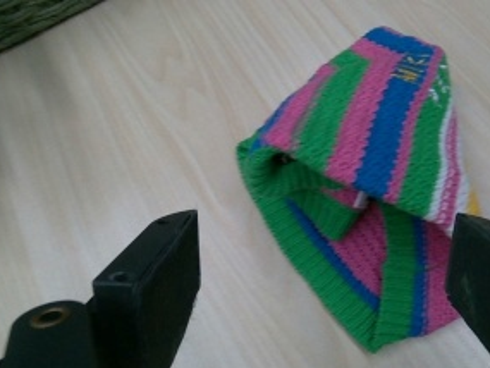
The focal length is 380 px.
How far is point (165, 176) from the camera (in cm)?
24.6
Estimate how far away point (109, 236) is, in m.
0.236
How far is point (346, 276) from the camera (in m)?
0.206
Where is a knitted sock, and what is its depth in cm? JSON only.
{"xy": [355, 176], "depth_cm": 15.9}
